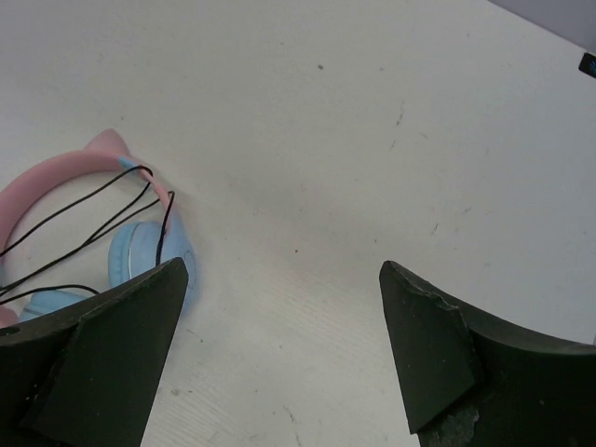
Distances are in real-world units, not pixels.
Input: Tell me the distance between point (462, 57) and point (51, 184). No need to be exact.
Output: 49 centimeters.
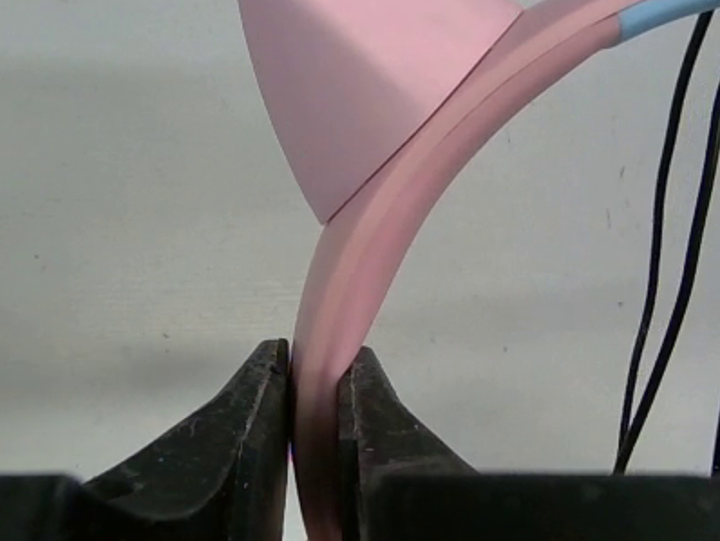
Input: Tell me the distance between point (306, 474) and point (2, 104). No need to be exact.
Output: 39 centimeters.
